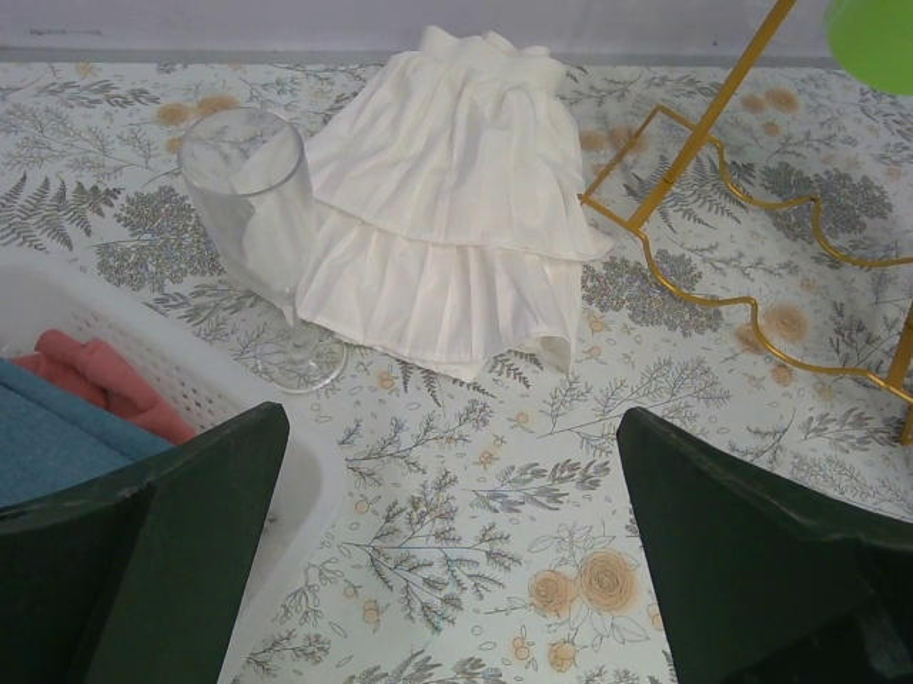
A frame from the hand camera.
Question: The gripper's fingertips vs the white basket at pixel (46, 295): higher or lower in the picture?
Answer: The gripper's fingertips are lower in the picture.

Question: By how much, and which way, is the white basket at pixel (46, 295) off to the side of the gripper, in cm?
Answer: Approximately 24.1 cm to the left.

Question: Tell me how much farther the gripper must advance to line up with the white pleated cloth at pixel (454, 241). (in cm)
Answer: About 25.9 cm.

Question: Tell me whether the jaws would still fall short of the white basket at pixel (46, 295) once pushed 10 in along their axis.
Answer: no

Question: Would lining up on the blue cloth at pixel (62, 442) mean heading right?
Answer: no

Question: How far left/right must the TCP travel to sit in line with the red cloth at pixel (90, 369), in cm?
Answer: For the red cloth at pixel (90, 369): 21.2 cm to the left.

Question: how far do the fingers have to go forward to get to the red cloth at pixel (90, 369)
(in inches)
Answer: 4.6 in more.

